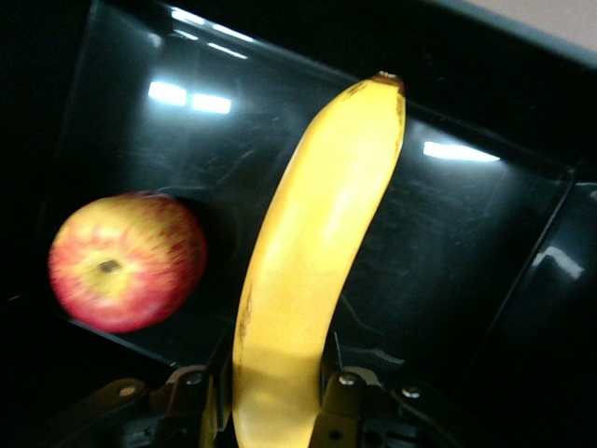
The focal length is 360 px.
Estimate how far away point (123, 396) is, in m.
0.11
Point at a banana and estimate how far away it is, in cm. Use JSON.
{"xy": [339, 172], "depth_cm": 11.2}
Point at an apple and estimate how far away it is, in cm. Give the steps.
Position in the image: (127, 259)
Edge pixels: (114, 196), (142, 328)
Size in the image = √((142 − 114)² + (328 − 196)²) = 135 px
Real size ≈ 6.6 cm
Distance from the camera = focal length × real size / size in the image = 360 × 6.6 / 135 = 17.6 cm
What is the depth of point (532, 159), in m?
0.20
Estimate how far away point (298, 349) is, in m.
0.12
